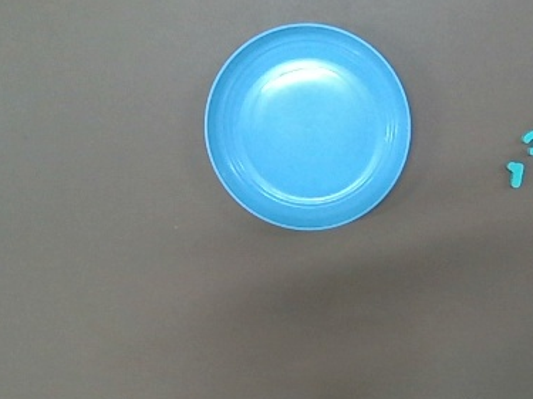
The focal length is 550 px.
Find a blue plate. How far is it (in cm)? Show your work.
Position in the image: (309, 124)
Opposite edges: (205, 127), (410, 127)
Apparent size = 410 - 205 = 205 px
Real size ~ 19.7 cm
Distance = focal length * real size / apparent size = 550 * 19.7 / 205 = 52.9 cm
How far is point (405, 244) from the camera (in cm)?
57.6
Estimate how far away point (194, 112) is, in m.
0.549
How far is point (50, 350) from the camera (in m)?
0.609
